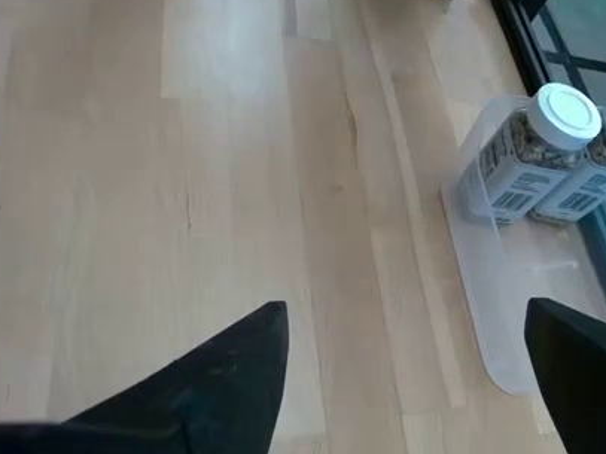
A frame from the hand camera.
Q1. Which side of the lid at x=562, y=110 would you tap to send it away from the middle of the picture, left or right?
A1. left

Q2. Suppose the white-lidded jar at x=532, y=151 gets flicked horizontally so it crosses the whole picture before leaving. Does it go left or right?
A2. left

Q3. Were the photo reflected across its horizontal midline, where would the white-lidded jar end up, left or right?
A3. right

